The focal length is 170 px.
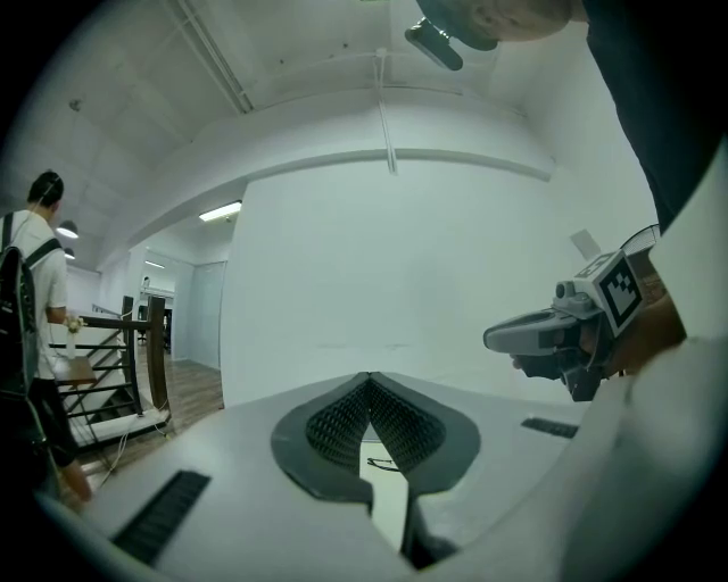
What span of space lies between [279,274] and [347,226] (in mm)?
447

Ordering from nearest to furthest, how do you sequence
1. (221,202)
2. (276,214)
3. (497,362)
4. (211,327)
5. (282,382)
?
(497,362), (282,382), (276,214), (221,202), (211,327)

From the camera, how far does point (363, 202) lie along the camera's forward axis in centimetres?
89.7

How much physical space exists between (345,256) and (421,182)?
0.633m

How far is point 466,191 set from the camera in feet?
2.811

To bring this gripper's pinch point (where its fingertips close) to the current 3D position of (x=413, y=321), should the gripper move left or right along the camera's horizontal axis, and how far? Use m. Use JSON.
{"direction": "right", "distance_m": 0.207}

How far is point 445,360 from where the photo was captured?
708 mm

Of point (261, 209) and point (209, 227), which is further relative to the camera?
point (209, 227)

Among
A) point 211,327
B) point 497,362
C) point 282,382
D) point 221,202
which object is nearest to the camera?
point 497,362

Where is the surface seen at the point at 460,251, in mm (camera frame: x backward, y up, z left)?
(-796, 190, -473)

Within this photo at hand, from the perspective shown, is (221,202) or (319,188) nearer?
(319,188)

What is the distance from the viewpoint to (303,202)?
94.0 centimetres

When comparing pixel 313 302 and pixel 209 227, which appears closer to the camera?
pixel 313 302

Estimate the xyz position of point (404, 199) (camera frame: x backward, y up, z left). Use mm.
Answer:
(-878, 498, -212)

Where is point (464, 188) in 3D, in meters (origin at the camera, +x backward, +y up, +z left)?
(-0.862, 0.608, -0.589)

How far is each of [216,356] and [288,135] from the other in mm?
4278

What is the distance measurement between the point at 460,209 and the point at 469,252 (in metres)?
0.262

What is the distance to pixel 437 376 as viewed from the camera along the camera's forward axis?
0.699 meters

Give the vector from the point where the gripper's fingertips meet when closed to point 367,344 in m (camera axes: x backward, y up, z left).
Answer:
(-0.649, -0.199, -0.001)

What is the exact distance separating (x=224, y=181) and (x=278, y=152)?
1.671ft

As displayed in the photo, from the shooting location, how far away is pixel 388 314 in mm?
775

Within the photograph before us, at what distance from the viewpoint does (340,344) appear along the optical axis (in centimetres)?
77.2

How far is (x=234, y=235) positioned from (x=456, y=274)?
1.355 metres

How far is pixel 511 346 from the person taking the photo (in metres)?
0.157

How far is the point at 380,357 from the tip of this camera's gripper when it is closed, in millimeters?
684

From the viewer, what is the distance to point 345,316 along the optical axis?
79.3 centimetres

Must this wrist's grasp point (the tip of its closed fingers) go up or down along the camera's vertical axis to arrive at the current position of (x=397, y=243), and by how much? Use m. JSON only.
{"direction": "up", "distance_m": 0.280}
